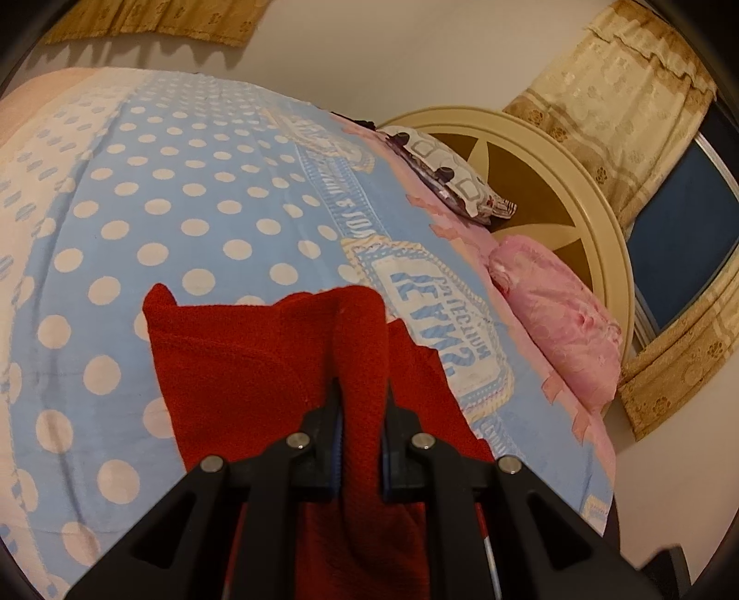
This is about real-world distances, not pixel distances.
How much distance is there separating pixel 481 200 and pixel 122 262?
1.03m

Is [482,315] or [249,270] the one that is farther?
[482,315]

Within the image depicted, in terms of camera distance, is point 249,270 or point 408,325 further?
point 408,325

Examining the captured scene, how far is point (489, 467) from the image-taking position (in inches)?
2.68

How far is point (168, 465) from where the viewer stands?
0.13m

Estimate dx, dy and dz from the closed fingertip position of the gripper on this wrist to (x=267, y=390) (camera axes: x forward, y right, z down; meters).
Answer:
(0.000, -0.046, 0.003)

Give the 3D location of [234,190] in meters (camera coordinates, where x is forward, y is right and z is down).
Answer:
(0.315, -0.164, -0.161)

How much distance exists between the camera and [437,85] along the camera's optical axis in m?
1.20

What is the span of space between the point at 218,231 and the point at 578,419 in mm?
759

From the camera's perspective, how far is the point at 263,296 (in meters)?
0.25

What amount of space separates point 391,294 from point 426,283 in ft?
0.32

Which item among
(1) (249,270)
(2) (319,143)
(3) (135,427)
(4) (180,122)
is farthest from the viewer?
(2) (319,143)

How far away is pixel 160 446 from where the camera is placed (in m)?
0.13

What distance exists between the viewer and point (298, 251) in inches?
12.38

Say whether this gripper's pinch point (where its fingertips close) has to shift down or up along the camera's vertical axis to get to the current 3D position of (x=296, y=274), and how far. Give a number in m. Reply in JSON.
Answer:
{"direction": "up", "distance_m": 0.077}

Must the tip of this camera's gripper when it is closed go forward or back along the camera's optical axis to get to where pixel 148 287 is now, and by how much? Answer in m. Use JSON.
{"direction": "forward", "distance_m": 0.055}

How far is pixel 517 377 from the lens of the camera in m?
0.46

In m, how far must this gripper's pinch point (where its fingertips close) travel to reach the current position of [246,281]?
0.17

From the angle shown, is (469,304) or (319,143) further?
(319,143)

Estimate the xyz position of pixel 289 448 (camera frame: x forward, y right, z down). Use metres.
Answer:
(0.071, -0.020, 0.037)

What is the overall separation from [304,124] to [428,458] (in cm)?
84.0

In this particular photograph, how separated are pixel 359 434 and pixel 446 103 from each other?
1.71 m

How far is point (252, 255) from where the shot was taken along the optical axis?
10.67 inches

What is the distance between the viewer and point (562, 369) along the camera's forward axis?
579 millimetres

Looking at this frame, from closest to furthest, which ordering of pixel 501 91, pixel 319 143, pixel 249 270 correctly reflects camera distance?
pixel 249 270
pixel 319 143
pixel 501 91

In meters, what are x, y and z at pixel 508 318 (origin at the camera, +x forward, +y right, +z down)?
(0.603, 0.346, 0.008)

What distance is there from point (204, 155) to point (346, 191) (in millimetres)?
263
